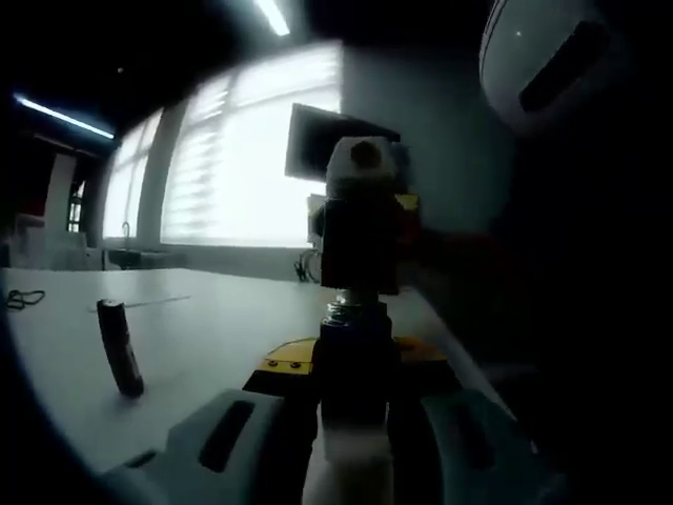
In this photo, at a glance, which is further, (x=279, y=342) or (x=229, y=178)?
(x=229, y=178)

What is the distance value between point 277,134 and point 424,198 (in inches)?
43.29

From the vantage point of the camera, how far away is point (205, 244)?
151.1cm

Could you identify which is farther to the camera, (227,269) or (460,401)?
(227,269)

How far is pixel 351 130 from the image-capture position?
3.317 feet

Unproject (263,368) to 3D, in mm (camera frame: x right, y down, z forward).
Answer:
(-35, 54, 83)

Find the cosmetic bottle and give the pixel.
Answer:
(121, 350)

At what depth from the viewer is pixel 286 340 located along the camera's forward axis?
30.2 centimetres

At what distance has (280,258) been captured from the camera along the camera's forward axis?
1356mm

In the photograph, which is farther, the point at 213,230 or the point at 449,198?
the point at 213,230

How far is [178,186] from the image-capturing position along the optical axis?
5.373ft

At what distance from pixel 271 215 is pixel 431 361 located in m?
1.415

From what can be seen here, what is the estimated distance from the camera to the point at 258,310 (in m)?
0.432

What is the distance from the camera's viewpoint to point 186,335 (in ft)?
0.847

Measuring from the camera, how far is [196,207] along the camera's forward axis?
1.556 m

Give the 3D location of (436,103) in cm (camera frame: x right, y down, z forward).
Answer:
(60.5, -91.8, 113.6)

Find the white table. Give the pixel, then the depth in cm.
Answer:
(210, 316), 36.1 cm

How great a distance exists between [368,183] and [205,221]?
1725 mm

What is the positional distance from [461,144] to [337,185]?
1244 millimetres
